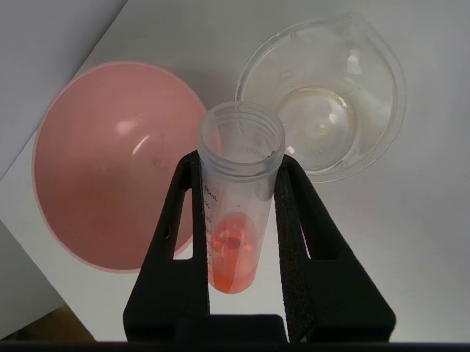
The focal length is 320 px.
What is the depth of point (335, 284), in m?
0.071
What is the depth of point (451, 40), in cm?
23.2
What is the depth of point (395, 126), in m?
0.242
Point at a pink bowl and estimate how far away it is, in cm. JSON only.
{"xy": [118, 132], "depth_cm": 28.5}
